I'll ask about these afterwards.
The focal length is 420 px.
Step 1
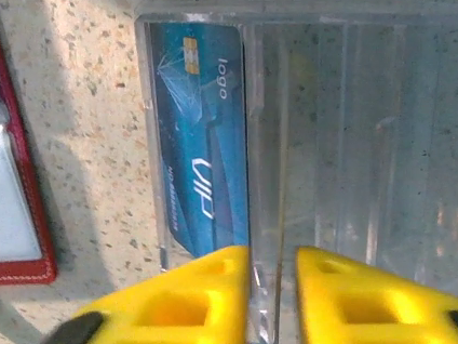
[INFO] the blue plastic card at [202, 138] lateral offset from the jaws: 2.2 centimetres left
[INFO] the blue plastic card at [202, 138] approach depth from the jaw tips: 4.8 centimetres
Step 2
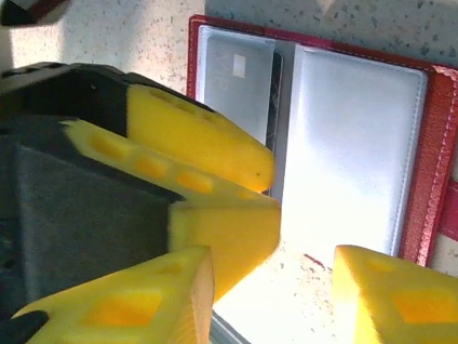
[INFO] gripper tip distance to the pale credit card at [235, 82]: 13.3 centimetres
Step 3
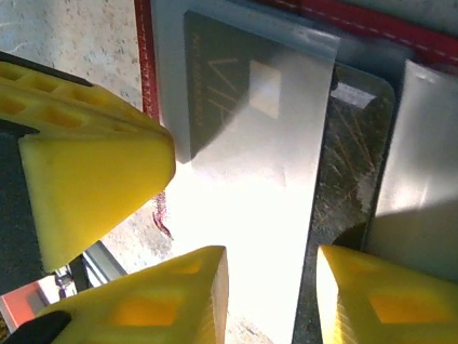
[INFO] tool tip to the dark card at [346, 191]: 2.5 centimetres
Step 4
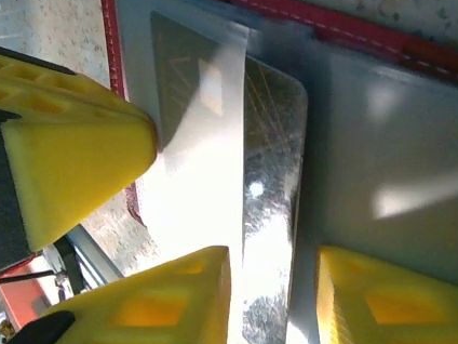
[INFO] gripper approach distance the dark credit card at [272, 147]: 0.9 centimetres
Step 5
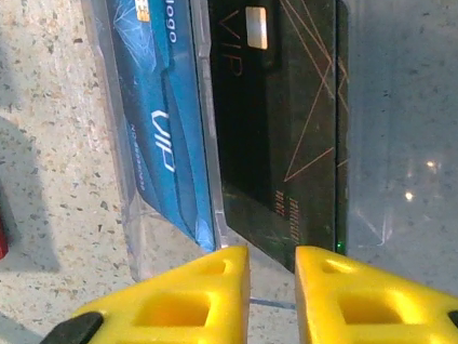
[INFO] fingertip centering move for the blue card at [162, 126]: 3.5 centimetres left, then 0.7 centimetres up
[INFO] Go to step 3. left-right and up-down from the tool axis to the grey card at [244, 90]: 0.6 centimetres left, then 3.4 centimetres up
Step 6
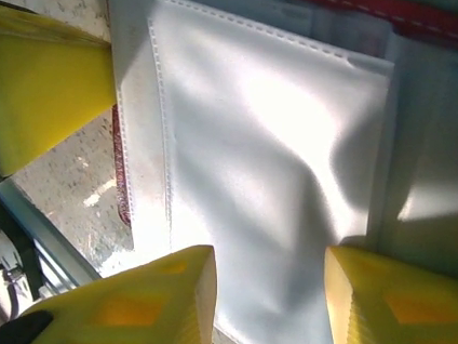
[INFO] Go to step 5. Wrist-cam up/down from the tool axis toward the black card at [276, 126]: up
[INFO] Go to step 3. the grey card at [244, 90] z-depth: 9.5 centimetres
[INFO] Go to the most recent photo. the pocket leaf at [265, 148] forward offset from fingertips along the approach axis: 1.2 centimetres
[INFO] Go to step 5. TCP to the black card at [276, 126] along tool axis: 3.5 centimetres
